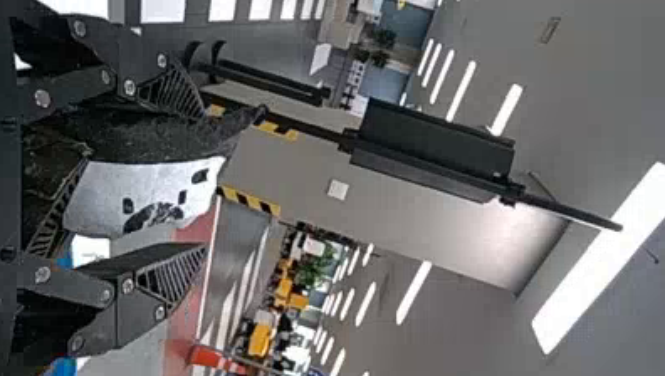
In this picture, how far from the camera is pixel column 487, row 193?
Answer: 1.74 m.
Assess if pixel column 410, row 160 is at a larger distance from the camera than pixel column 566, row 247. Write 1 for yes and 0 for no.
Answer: 0
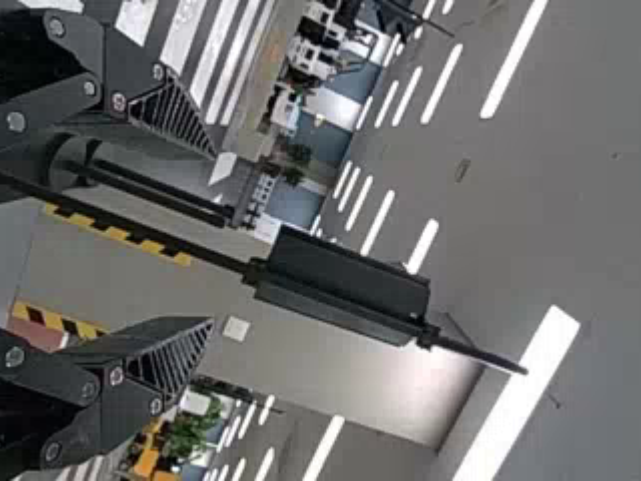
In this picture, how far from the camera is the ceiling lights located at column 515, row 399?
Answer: 2.28 m.
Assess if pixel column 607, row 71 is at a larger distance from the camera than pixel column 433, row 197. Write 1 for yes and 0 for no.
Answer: 0
